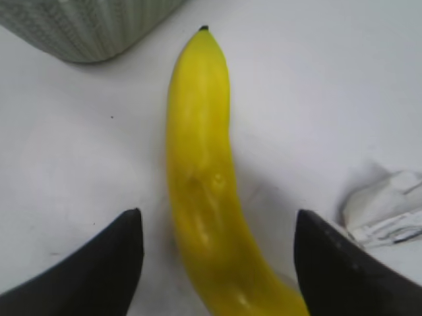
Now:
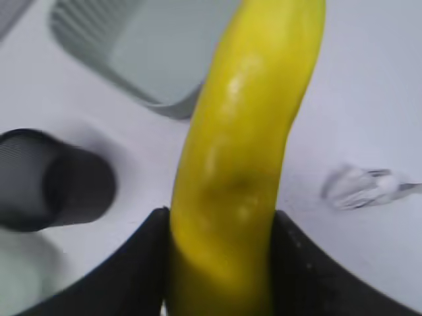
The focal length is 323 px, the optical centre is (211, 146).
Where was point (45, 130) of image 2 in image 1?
out of view
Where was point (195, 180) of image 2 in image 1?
moved
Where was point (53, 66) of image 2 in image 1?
out of view
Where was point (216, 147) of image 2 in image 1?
moved
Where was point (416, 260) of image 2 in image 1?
out of view
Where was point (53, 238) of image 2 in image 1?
out of view
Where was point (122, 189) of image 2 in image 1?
out of view
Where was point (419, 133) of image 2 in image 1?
out of view
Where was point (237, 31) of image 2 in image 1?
moved
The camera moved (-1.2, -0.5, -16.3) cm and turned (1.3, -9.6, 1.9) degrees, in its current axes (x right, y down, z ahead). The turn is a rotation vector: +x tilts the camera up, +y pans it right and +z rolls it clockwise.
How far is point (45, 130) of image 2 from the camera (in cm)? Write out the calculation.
In image 1: out of view, so can't triangulate
Estimated depth ~ 36.0 cm
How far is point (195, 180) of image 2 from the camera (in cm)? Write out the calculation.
In image 1: it moved, so can't triangulate
Estimated depth ~ 8.7 cm
